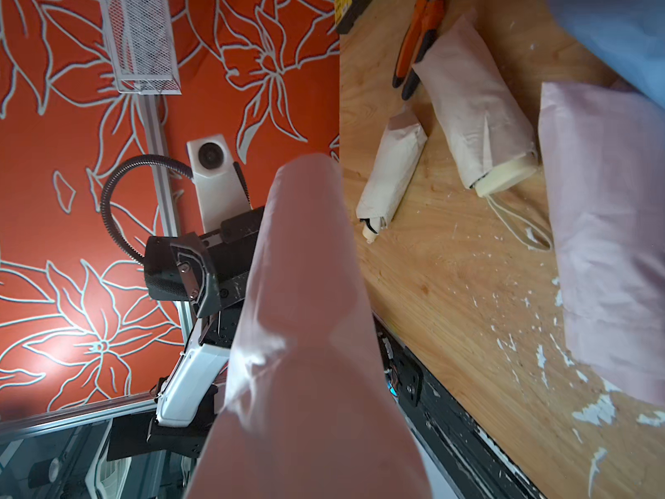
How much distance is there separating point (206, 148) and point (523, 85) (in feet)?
0.980

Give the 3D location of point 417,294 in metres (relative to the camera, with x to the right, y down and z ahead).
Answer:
(0.132, 0.066, 0.465)

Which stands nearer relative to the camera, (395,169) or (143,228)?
(395,169)

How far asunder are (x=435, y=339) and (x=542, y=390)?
0.484 ft

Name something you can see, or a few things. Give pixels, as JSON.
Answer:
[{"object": "pink sleeve", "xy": [301, 345]}]

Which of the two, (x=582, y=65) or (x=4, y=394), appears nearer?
(x=582, y=65)

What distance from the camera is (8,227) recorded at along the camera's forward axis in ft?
1.711

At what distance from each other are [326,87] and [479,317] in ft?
1.918

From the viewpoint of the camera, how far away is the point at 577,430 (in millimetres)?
272

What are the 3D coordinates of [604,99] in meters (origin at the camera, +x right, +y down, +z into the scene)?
(0.166, -0.086, 0.190)

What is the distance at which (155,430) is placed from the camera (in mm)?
428

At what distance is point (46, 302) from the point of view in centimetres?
58.7

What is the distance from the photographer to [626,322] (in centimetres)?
19.0

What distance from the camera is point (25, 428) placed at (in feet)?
2.076

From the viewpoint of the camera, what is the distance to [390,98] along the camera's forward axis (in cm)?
46.8

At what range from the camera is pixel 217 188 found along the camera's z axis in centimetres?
25.2

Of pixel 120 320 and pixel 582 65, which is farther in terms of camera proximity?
pixel 120 320

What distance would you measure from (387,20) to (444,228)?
1.077 feet
